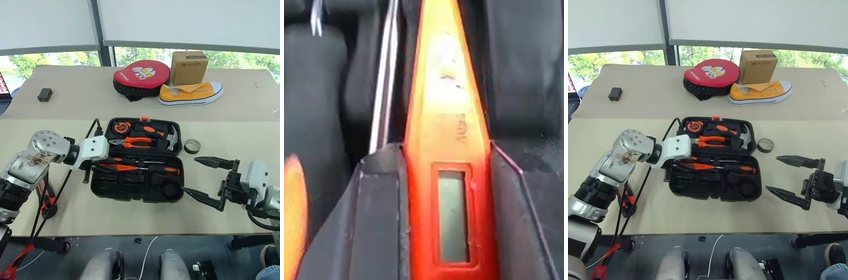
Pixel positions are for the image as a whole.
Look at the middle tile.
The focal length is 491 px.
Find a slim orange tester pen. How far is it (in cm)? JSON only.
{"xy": [445, 206], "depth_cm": 8.5}
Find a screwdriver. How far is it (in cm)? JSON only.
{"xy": [284, 206], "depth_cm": 11.3}
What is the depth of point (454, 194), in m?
0.086
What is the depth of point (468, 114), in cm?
9.3
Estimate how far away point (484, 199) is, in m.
0.087
